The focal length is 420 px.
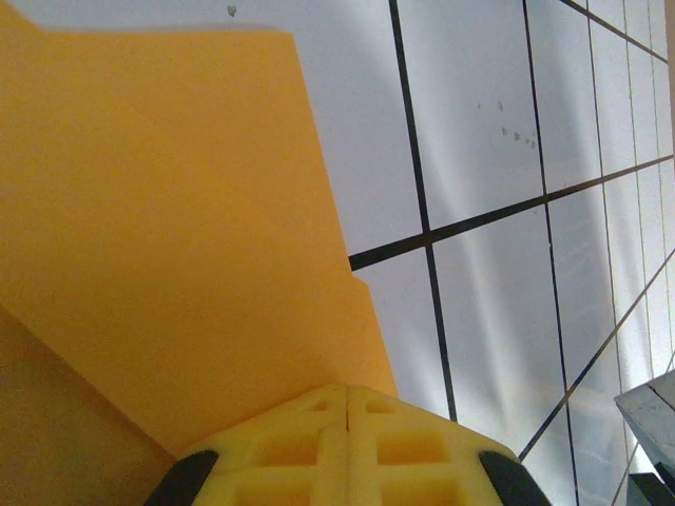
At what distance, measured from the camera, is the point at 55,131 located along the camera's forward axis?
60 mm

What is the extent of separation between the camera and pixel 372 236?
111mm

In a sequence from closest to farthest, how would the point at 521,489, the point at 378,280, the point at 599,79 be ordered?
the point at 521,489, the point at 378,280, the point at 599,79

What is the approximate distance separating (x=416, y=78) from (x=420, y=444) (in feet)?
0.336

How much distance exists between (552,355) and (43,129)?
0.210 metres

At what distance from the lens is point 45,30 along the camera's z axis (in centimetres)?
6.1

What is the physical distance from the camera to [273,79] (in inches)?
3.52

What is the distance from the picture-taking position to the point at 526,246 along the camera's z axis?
17.8cm

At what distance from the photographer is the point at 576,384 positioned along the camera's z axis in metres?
0.219

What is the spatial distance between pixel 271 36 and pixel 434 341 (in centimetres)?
9.5

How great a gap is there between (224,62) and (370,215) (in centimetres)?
5.0

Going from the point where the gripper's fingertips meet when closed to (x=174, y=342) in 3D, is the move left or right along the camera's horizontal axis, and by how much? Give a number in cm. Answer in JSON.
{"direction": "left", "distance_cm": 2.8}

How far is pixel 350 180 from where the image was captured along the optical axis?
0.105 m

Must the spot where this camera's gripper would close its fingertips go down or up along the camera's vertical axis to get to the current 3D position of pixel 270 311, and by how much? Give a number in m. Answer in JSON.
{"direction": "up", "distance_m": 0.023}

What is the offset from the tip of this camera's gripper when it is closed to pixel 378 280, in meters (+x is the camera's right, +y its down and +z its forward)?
(0.010, -0.027, 0.018)

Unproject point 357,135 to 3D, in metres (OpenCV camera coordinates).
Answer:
(0.006, -0.031, 0.107)

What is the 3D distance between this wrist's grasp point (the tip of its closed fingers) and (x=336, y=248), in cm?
3.6

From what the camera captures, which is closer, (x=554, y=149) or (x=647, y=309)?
(x=554, y=149)

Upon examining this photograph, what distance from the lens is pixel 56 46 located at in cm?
6.2

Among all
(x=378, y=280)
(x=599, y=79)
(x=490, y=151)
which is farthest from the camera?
(x=599, y=79)

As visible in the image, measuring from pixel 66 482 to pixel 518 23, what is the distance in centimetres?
21.4

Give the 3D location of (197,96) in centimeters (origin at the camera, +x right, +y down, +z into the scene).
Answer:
(-2.6, -3.0, 7.7)

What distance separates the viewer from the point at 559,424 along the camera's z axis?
20.1 centimetres

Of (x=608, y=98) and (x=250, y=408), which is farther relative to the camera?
(x=608, y=98)

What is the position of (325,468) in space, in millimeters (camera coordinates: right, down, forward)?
(-1, 31, 60)

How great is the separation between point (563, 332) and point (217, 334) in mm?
191
